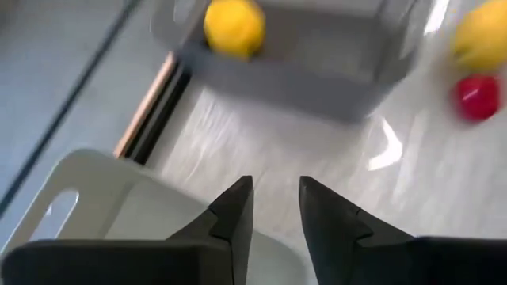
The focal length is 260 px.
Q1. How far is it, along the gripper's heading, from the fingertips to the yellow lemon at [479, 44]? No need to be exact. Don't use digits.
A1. four inches

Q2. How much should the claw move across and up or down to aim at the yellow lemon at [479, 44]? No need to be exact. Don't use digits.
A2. right six inches, up two inches

